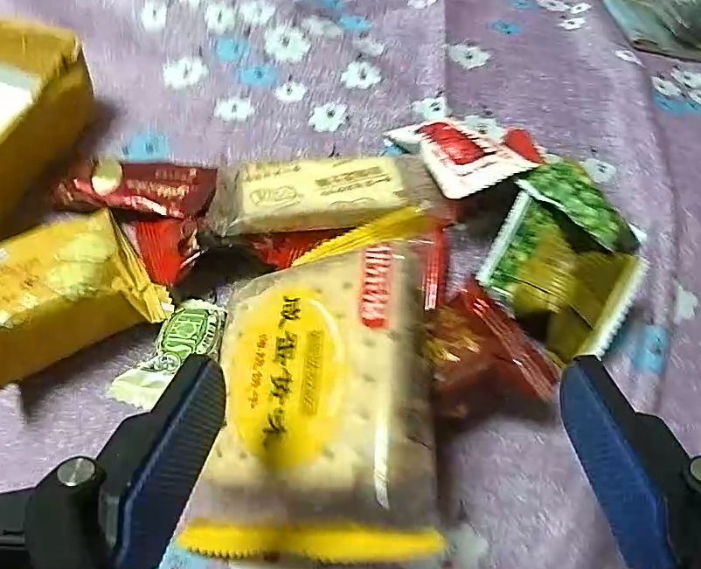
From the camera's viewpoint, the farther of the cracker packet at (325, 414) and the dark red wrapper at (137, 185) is the dark red wrapper.
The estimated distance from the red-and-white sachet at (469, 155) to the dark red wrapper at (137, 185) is 137 mm.
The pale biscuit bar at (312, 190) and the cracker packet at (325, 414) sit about 99 mm from each other.
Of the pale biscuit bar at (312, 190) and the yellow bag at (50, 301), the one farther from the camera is the pale biscuit bar.
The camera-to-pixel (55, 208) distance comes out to 216 mm.
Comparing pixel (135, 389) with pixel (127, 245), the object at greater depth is pixel (127, 245).
